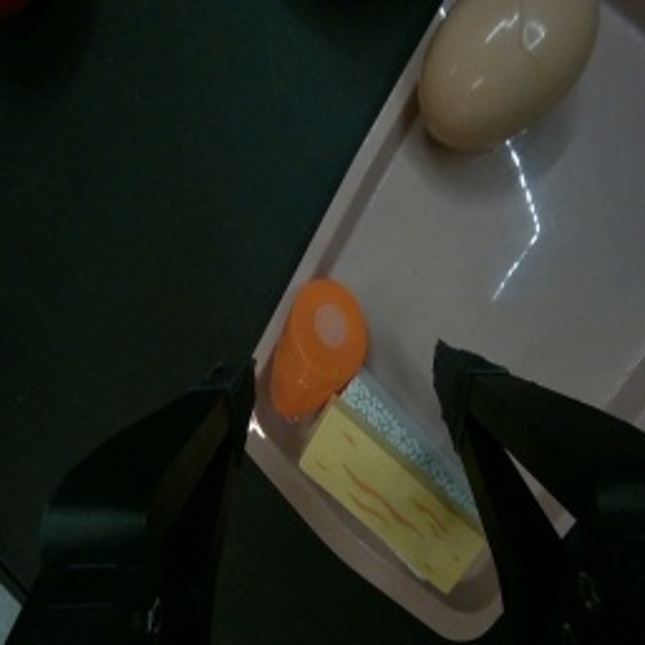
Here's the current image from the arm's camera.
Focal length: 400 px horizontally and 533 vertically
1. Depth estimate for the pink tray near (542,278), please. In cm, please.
18.9 cm
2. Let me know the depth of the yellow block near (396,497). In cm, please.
16.6 cm
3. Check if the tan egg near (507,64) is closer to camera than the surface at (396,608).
Yes
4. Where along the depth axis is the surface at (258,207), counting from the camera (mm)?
204 mm
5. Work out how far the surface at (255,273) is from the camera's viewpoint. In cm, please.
20.8 cm
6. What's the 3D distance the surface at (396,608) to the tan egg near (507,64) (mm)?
205 mm
